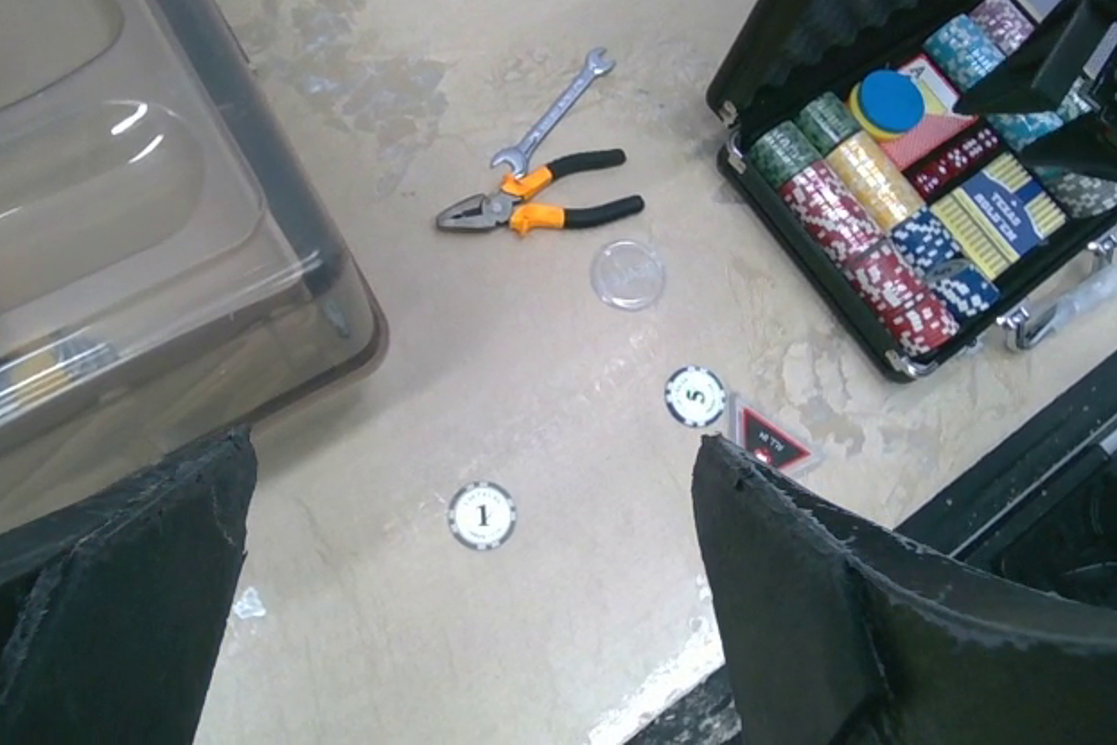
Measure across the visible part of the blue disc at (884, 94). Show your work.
Actual size: about 4.9 cm
Edges: (868, 75), (913, 127)
Apparent size = sqrt((913 - 868)^2 + (127 - 75)^2) = 69 px
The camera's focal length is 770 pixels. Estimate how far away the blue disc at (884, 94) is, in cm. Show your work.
Depth = focal length * actual size / apparent size = 770 * 4.9 / 69 = 54.7 cm
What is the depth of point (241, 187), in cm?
28.6
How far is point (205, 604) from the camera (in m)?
0.121
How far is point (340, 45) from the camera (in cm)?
55.0
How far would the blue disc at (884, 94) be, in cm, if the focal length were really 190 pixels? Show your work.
Depth = focal length * actual size / apparent size = 190 * 4.9 / 69 = 13.5 cm
